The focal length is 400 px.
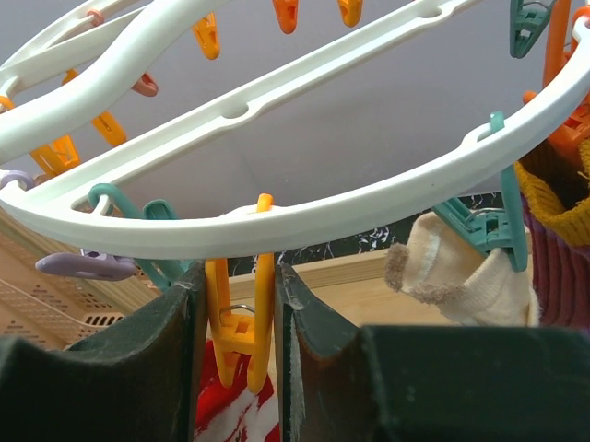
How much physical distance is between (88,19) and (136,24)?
71mm

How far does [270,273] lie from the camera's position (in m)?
0.127

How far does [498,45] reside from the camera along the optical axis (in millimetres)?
521

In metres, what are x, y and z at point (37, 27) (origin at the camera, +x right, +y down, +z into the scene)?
(-0.420, -0.317, 0.615)

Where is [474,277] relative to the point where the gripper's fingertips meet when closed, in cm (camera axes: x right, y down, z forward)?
(10.3, 0.7, 4.4)

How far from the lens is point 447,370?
33 millimetres

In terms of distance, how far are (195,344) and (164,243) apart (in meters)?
0.031

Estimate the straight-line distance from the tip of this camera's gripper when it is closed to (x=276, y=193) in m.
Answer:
0.637

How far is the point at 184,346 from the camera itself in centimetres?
9.0

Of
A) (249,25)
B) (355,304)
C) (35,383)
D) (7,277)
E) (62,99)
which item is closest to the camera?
(35,383)

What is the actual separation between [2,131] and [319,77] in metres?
0.146

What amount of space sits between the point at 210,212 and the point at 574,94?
77.2 centimetres

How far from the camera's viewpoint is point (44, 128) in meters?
0.179

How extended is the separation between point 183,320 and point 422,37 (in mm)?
543

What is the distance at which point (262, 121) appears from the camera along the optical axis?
671 millimetres

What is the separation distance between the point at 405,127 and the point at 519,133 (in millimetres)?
521

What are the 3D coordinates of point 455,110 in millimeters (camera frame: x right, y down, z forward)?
(228, -157, 591)

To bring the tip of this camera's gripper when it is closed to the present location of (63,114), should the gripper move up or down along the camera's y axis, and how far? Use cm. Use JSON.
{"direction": "up", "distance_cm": 7.0}

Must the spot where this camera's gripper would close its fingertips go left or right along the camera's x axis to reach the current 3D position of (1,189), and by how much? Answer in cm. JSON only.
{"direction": "left", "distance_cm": 9.1}

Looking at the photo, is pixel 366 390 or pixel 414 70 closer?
pixel 366 390

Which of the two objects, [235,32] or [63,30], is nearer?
[63,30]

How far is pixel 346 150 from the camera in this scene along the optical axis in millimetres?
679

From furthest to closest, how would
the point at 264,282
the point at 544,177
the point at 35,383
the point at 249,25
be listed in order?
the point at 249,25 > the point at 544,177 > the point at 264,282 > the point at 35,383

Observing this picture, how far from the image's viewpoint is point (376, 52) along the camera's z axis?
184mm

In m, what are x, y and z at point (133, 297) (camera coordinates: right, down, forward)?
(-0.208, 0.099, 0.496)

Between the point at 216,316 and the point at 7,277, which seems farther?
the point at 7,277

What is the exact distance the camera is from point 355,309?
23.78 inches
